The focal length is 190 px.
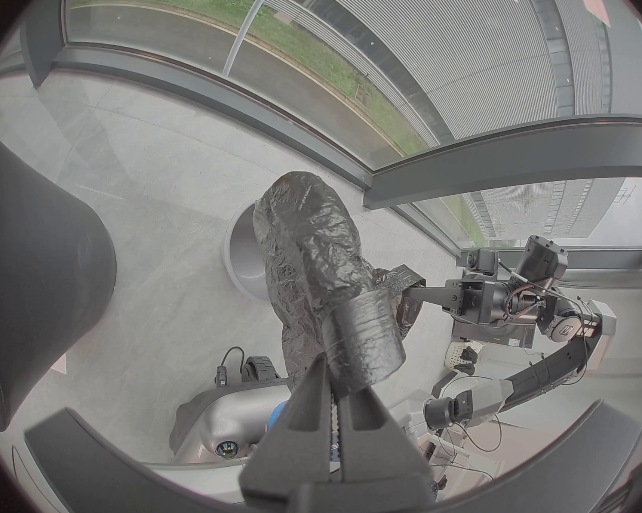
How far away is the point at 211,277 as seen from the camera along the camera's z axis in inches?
19.79

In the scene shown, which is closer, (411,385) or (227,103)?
(227,103)

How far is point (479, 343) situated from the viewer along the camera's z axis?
4.901 ft

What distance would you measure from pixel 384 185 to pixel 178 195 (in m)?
0.75

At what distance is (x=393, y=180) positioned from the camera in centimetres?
74.1

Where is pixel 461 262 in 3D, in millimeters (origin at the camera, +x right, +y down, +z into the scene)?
(1450, 69, 1716)

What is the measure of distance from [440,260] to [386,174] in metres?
1.05

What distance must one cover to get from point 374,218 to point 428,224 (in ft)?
1.77

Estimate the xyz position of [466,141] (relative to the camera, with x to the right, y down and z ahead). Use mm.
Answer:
(486, -390, 489)

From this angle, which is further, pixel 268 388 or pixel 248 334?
pixel 248 334

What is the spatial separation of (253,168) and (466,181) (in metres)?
0.68

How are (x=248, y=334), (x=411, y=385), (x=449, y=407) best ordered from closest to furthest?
(x=449, y=407) → (x=248, y=334) → (x=411, y=385)

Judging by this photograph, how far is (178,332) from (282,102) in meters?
0.77

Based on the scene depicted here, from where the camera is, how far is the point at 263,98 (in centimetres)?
51.4

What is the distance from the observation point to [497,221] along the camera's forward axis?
3.112 ft

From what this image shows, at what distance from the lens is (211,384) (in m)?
0.48

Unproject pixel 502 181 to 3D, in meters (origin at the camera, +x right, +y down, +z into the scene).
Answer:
(0.541, -0.227, 0.414)

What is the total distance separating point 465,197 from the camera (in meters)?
0.83

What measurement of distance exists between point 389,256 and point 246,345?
0.79 metres

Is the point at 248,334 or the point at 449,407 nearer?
the point at 449,407

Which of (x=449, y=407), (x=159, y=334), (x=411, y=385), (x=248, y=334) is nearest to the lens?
(x=449, y=407)

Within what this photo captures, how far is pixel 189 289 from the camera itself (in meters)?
0.47

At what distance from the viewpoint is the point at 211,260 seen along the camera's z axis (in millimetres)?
504
